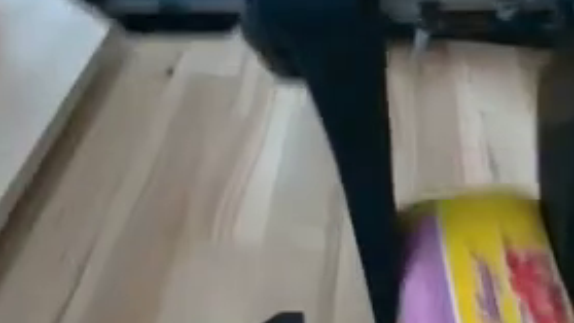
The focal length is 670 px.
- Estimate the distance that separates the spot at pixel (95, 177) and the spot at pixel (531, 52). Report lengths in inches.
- Around 14.3 inches.
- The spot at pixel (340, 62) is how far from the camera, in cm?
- 14.4 centimeters, roughly.
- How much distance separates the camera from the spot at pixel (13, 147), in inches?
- 14.6 inches or so.
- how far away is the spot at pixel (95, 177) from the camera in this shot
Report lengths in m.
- Its depth is about 0.420 meters.
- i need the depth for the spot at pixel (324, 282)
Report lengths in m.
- Somewhere near 0.354 meters.
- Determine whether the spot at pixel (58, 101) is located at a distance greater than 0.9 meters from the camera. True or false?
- False
